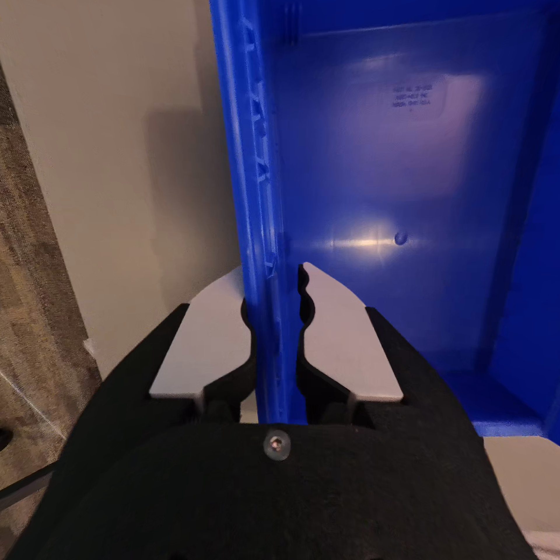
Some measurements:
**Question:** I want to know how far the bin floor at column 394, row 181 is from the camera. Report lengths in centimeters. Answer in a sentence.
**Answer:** That's 17.4cm.

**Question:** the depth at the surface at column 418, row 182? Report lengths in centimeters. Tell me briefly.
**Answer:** Around 17.3cm.

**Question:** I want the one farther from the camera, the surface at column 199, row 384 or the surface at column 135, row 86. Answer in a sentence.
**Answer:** That's the surface at column 135, row 86.

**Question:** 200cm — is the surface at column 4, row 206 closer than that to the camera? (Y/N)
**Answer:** Y

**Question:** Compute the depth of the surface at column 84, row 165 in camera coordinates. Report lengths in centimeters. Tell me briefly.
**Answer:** Around 17.6cm.

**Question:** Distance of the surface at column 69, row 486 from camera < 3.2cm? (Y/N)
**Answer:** N

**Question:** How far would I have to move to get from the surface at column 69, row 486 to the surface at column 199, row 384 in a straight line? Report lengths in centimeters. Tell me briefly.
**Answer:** Estimated: 2.9cm.

